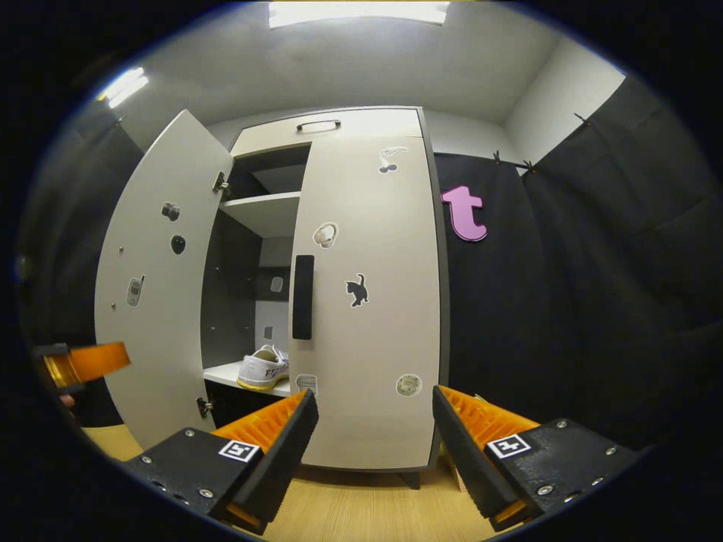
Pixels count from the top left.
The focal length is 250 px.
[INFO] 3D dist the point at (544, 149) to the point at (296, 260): 195.2 centimetres
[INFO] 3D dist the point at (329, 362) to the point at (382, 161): 45.7 centimetres
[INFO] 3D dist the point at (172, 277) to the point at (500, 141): 240.9 centimetres
